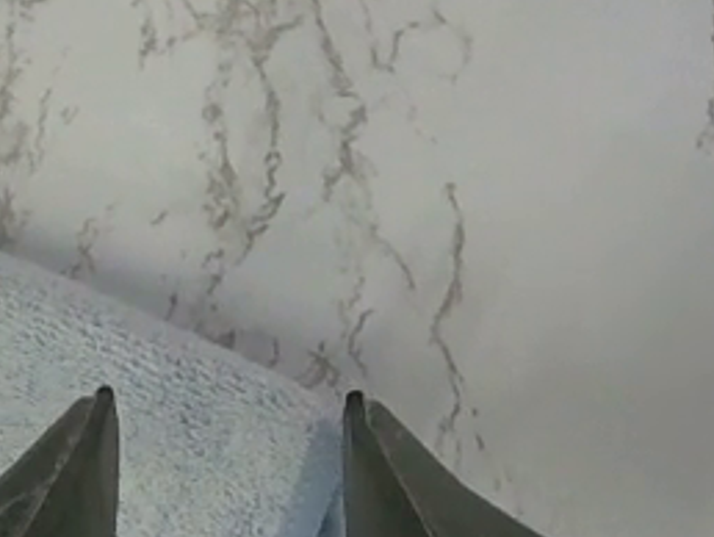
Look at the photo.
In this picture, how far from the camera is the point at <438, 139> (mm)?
approximately 209 millimeters

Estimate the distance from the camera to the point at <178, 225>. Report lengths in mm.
approximately 215 millimeters

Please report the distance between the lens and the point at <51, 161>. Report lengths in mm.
approximately 219 millimeters

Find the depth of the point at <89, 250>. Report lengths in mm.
approximately 217 millimeters

